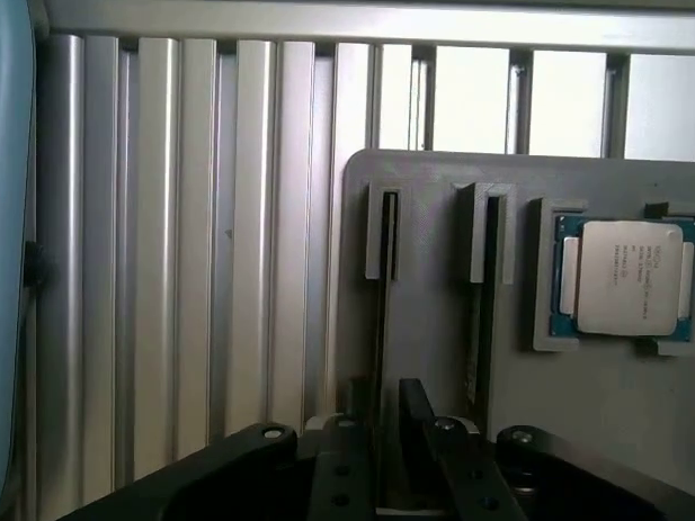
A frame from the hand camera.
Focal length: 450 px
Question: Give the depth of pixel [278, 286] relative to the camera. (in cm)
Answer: It's about 18.7cm away.

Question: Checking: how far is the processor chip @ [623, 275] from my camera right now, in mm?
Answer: It's about 163mm away.

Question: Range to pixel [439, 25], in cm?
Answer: Close to 18.4cm.

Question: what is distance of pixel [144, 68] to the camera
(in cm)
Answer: Its depth is about 18.5cm.

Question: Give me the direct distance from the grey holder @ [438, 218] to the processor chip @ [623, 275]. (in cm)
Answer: roughly 7.1cm

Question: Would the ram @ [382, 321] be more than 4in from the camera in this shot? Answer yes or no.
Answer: yes

